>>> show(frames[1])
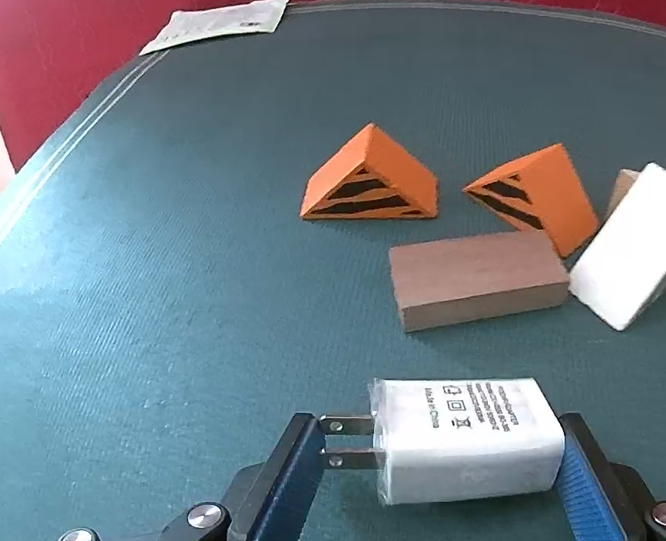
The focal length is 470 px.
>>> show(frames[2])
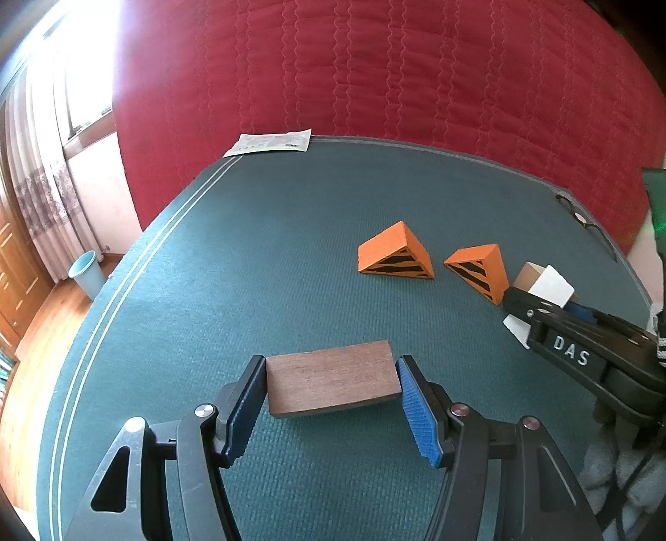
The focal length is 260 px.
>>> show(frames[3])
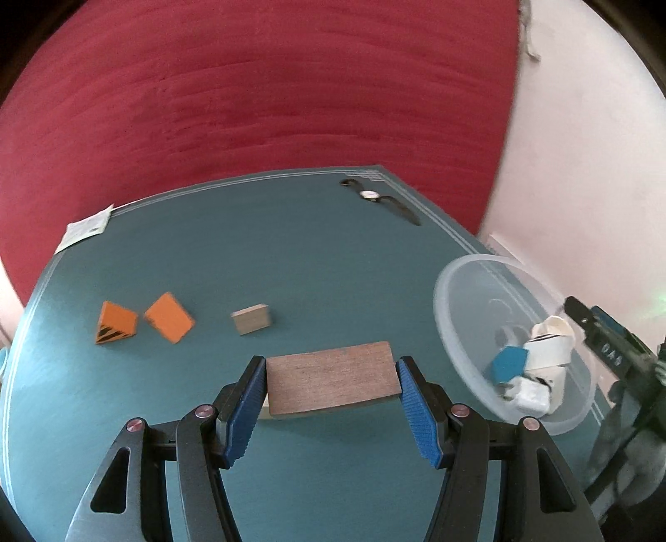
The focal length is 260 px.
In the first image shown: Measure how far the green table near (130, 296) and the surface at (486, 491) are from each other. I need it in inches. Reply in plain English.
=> Just about 6 inches.
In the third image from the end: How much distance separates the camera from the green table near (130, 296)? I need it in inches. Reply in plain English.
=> It's roughly 7 inches from the lens.
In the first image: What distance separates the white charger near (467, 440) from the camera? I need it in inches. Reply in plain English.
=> The depth is 4 inches.
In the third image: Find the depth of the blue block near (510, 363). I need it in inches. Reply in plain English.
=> Roughly 8 inches.
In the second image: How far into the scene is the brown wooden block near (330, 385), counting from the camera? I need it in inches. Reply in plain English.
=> Roughly 4 inches from the viewpoint.
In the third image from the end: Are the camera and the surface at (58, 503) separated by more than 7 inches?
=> no
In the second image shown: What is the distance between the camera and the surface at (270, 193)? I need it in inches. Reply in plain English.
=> Maybe 10 inches.
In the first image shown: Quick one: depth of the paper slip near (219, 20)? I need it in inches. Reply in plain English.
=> I'd say 17 inches.
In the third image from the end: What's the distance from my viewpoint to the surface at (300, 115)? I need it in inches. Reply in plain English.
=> Roughly 11 inches from the viewpoint.
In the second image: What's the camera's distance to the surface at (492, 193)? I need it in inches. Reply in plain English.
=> It's 12 inches away.
